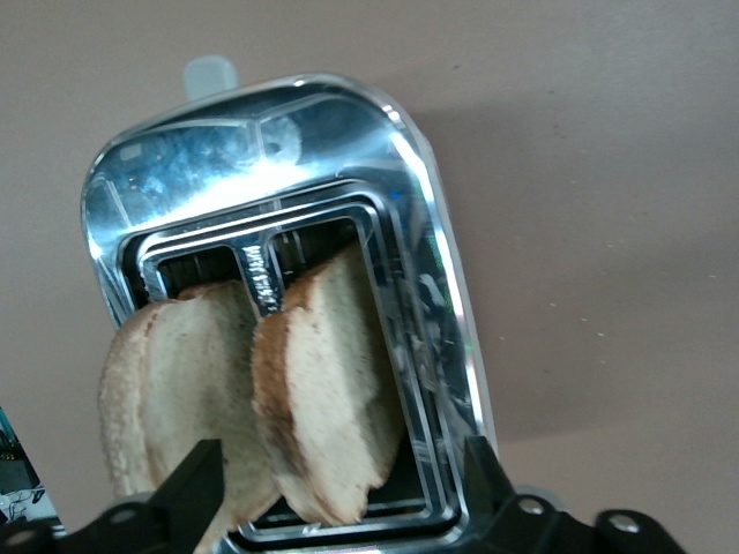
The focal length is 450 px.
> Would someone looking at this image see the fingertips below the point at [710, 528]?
no
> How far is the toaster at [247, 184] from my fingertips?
105 millimetres
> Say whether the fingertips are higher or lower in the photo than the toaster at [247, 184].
lower
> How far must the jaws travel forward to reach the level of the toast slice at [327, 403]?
6 millimetres
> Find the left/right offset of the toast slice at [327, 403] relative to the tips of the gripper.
left: 7 millimetres
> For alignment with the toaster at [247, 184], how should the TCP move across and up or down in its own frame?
left: 37 millimetres / up: 98 millimetres
